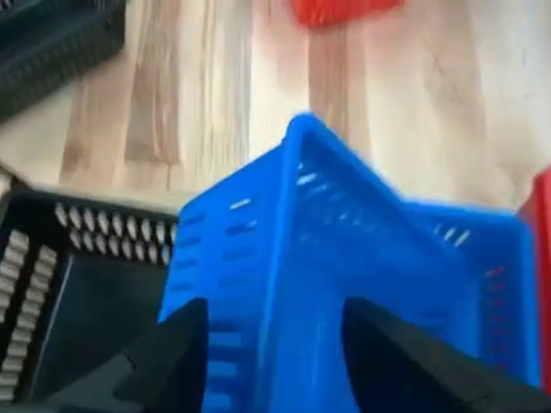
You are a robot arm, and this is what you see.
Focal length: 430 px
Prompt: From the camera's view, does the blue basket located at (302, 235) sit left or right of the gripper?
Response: right

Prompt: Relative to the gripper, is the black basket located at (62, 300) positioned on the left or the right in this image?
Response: left

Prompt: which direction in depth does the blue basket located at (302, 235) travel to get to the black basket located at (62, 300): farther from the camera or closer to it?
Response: farther

